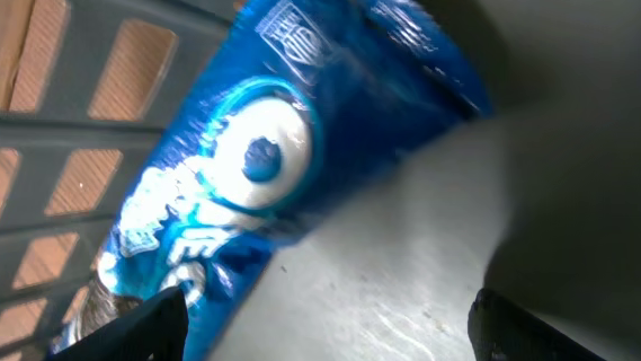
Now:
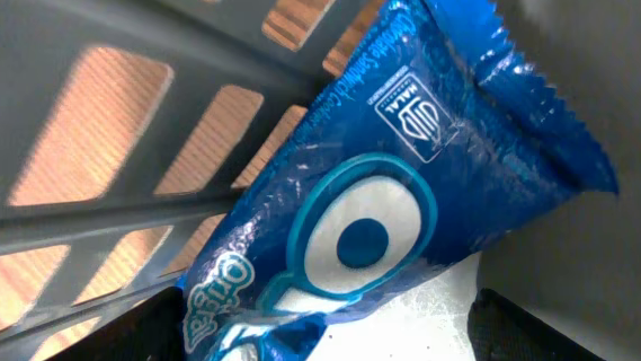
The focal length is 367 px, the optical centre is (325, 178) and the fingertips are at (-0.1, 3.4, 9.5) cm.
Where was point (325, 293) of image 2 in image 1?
[240, 208]
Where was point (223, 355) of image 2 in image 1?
[170, 269]
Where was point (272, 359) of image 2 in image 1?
[218, 278]
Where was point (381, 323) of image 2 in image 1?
[327, 253]
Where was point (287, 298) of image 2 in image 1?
[209, 212]
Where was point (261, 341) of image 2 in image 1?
[209, 262]
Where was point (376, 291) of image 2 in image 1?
[285, 208]
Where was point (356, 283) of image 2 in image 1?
[264, 198]
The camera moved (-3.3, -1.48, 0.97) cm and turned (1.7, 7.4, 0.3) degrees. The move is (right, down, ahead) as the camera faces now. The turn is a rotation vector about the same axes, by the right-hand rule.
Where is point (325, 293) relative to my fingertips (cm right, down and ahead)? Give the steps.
Match in image 1: (240, 208)
Lens distortion: small
Corrected for the turn = (240, 208) rotated by (-1.7, -7.4, -0.3) degrees = (188, 221)
Disparity in x = 188 - 325 = -137 px
Pixels from centre = 188 - 325 = -137 px
Depth = (focal length * move right - pixels from centre * move ahead) / disparity = (367 * (-3.3) - (-137) * 0.97) / (-137) = (-1211.1 - (-132.89)) / (-137) = -1078.21 / (-137) = 7.9 cm
Right of the camera = (x - centre x) * depth / focal length = (325 - 325) * 7.9 / 367 = 0.0 cm
Down from the camera = (y - centre y) * depth / focal length = (293 - 178) * 7.9 / 367 = 2.5 cm
From the fingertips = (right, down, depth) - fingertips = (0.0, 2.5, 7.9) - (-0.1, 3.4, 9.5) = (0.1, -0.9, -1.6) cm
Between the fingers? maybe
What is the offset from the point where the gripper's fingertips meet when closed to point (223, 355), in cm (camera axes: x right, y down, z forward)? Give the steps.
Match in image 1: (170, 269)
Lens distortion: small
Corrected for the turn = (170, 269) rotated by (-1.7, -7.4, -0.3) degrees = (110, 288)
Disparity in x = 110 - 223 = -113 px
Pixels from centre = 110 - 325 = -215 px
Depth = (focal length * move right - pixels from centre * move ahead) / disparity = (367 * (-3.3) - (-215) * 0.97) / (-113) = (-1211.1 - (-208.55)) / (-113) = -1002.55 / (-113) = 8.9 cm
Right of the camera = (x - centre x) * depth / focal length = (223 - 325) * 8.9 / 367 = -2.5 cm
Down from the camera = (y - centre y) * depth / focal length = (355 - 178) * 8.9 / 367 = 4.3 cm
From the fingertips = (right, down, depth) - fingertips = (-2.5, 4.3, 8.9) - (-0.1, 3.4, 9.5) = (-2.4, 0.9, -0.6) cm
Between the fingers? maybe
